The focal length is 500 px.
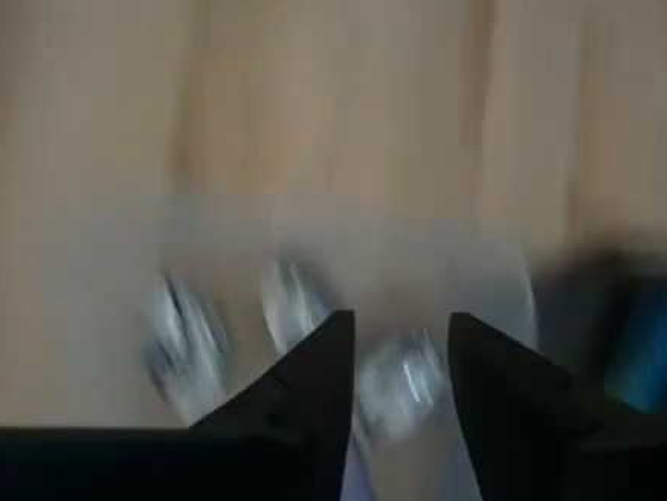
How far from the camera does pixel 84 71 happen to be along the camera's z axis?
0.204 m

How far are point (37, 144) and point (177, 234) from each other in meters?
0.064

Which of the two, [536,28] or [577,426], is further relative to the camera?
[536,28]

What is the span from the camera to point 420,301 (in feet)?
0.702

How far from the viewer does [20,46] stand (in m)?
0.201

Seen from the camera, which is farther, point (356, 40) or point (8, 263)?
point (356, 40)

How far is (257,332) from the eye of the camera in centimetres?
20.4

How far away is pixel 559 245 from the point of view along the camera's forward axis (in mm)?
225

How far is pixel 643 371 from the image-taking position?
0.717ft

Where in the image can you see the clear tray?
[484, 265]

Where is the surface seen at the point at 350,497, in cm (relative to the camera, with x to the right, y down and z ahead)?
(0.7, 10.0, 20.0)

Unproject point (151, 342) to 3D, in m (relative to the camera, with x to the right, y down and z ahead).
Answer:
(-0.071, 0.036, 0.199)

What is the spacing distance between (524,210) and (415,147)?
0.192 ft

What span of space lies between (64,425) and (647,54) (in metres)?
0.312

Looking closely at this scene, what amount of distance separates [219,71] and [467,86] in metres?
0.111

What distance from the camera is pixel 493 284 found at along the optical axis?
8.63 inches

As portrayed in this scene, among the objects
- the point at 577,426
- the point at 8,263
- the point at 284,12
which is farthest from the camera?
the point at 284,12

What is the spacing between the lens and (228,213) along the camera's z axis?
0.207 meters
